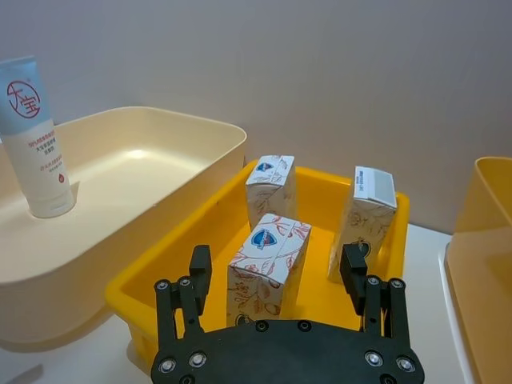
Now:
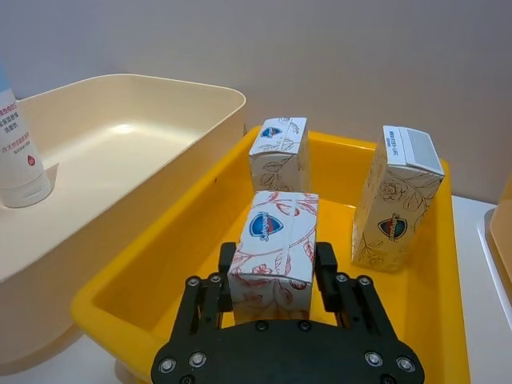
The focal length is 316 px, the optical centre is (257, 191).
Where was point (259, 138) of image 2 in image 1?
[255, 171]
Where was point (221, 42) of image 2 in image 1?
[228, 87]
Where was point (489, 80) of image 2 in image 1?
[445, 133]
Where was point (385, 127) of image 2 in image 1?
[357, 167]
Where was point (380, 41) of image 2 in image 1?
[359, 96]
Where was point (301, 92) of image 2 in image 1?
[294, 132]
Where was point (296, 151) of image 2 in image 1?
[283, 184]
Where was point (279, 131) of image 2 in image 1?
[271, 166]
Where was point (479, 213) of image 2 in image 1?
[442, 244]
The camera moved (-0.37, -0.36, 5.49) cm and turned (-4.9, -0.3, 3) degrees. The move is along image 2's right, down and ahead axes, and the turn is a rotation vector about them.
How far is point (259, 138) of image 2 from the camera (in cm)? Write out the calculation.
Same point in image 1: (255, 171)
Lens distortion: small
Without the rotation = (255, 171) rotated by (4.9, 0.3, -3) degrees = (255, 144)
Parallax in y = 144 - 138 = 6 px, too small to triangulate
Depth ~ 22.7 cm
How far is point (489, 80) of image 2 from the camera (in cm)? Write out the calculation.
Same point in image 1: (445, 133)
Lens distortion: small
Without the rotation = (445, 133) rotated by (4.9, 0.3, -3) degrees = (447, 94)
Parallax in x = 447 - 489 = -42 px
Pixels from centre = 447 - 257 = 190 px
Depth = (focal length * move right - pixels from centre * move ahead) / parallax = (316 * (-0.37) - 190 * 5.49) / (-42) = (-116.92 - 1043.1) / (-42) = -1160.02 / (-42) = 27.6 cm
